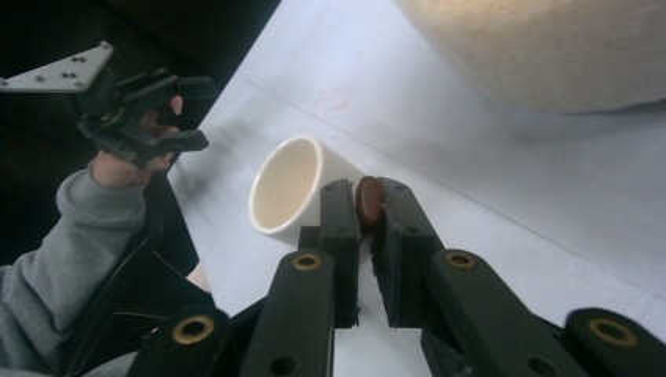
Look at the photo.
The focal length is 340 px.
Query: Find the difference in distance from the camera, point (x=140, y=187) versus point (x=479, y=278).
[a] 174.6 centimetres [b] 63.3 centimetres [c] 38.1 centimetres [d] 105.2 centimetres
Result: c
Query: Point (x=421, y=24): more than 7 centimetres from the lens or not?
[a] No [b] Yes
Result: b
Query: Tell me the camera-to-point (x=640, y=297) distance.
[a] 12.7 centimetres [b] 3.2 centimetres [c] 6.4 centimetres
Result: a
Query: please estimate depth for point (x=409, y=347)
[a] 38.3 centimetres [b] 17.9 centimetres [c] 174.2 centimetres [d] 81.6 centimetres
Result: b
